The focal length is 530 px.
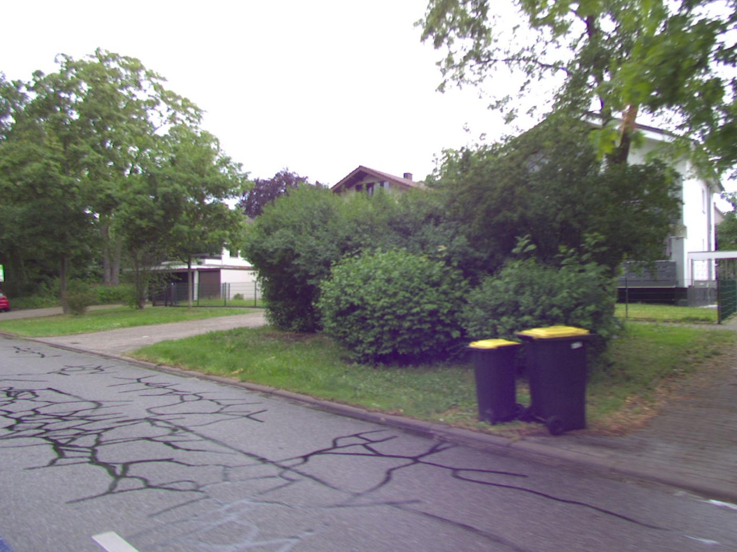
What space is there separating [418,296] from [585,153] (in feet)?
13.8

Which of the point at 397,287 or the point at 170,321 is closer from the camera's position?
the point at 397,287

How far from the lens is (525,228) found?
9.86 meters

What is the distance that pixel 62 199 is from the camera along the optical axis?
81.6 ft

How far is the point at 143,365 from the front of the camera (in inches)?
443

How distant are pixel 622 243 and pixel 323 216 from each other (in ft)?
21.4

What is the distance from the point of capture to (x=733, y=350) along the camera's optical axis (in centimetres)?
1021

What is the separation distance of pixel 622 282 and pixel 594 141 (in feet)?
10.8

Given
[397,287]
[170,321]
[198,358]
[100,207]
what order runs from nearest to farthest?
[397,287]
[198,358]
[170,321]
[100,207]

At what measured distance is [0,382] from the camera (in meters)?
9.12

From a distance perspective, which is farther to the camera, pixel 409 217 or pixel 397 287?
pixel 409 217

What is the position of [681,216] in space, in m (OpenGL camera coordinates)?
(6.07, 1.13, -9.85)

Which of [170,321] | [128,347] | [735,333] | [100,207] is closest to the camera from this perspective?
[735,333]

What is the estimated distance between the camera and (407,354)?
8728 millimetres

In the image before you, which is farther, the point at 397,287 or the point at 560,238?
the point at 560,238

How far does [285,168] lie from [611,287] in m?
68.8

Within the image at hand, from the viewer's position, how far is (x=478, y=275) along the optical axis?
959 centimetres

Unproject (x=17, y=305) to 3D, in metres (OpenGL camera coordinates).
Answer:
(-24.08, -1.99, -37.89)

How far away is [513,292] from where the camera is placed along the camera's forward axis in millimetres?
7852

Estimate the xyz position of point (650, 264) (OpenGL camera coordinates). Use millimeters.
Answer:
(5484, 227, -9914)

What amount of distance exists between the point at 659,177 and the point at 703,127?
646cm

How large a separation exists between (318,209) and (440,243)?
505cm

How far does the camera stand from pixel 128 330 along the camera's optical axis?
19558 mm
